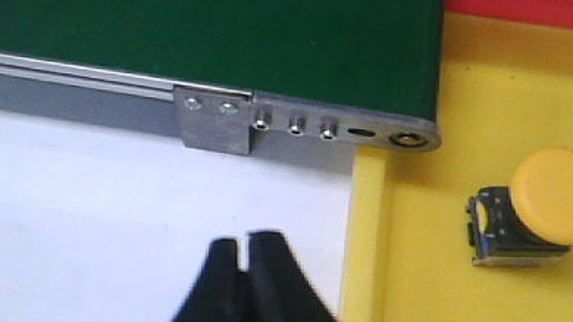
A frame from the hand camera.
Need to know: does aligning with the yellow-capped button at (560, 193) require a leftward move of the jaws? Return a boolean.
False

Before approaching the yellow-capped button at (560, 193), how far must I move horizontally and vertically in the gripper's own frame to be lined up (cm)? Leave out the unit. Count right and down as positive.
(11.7, 6.1)

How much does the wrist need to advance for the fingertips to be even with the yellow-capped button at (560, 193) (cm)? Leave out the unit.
14.8

